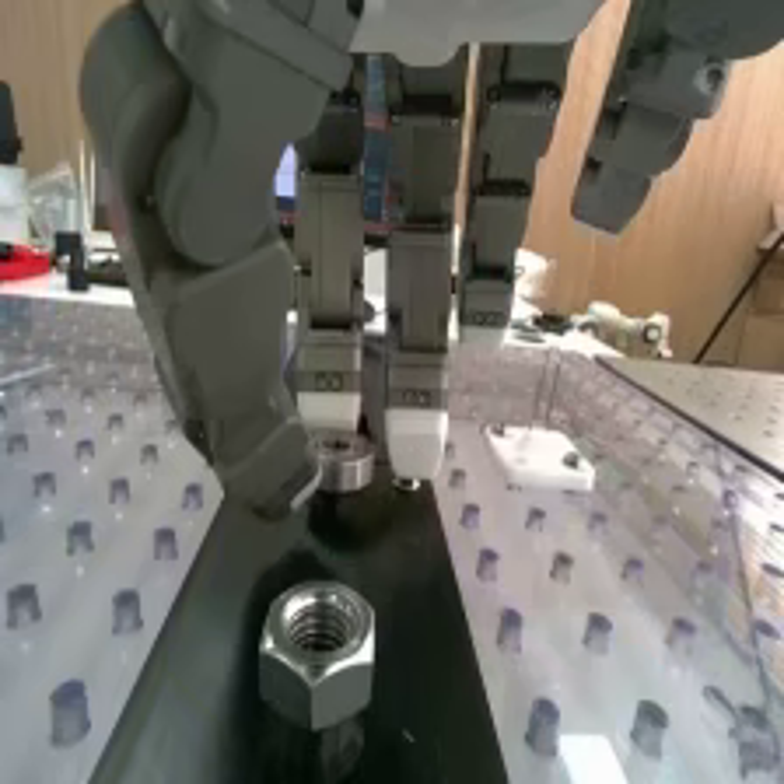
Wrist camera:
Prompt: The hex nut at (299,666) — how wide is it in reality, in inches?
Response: 0.7

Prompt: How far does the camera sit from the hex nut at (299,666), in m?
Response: 0.073

